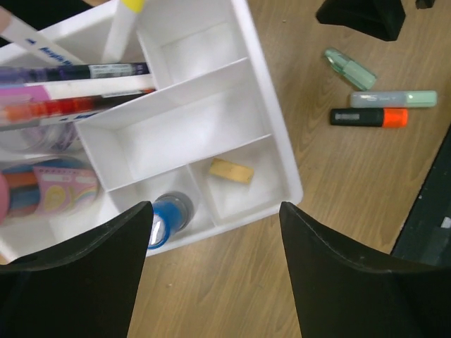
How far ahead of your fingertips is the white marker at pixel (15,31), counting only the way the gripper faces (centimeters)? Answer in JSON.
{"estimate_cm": 7.5}
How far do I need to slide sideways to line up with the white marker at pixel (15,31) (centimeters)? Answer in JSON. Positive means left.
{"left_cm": 11.1}
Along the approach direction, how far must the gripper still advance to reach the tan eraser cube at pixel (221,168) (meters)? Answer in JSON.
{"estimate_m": 0.058}
